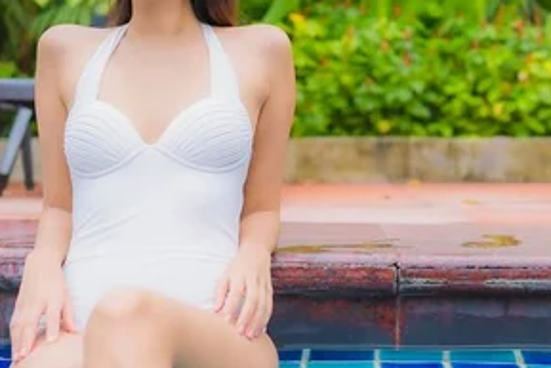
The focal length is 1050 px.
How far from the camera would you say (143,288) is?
1621 millimetres

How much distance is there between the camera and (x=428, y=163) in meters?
6.35

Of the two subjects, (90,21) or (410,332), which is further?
(90,21)

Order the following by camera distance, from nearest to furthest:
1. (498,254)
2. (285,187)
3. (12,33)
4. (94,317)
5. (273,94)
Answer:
(94,317), (273,94), (498,254), (285,187), (12,33)

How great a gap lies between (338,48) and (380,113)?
0.48 m

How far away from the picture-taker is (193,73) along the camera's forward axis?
6.48 ft

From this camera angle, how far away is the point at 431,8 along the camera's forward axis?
6.95 meters

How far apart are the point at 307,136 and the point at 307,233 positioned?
11.6 ft

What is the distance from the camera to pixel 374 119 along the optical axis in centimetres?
643

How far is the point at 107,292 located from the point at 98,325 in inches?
4.6

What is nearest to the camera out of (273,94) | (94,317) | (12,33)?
(94,317)

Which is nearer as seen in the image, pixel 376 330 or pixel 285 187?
pixel 376 330

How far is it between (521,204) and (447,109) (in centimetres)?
208

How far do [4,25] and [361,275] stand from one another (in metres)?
5.85

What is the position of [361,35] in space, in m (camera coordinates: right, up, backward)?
(0.52, 0.90, -6.32)

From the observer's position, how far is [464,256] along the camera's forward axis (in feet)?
7.67

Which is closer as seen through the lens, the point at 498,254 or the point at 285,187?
the point at 498,254

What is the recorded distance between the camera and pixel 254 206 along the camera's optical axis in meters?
2.08

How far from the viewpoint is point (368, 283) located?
7.50ft

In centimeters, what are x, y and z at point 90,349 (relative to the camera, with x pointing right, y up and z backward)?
(-27, -24, -154)

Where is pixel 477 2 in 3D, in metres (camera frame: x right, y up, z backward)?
(1.34, 1.20, -6.90)

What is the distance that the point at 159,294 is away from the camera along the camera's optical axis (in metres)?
1.64

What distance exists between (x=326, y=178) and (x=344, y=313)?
4006 mm
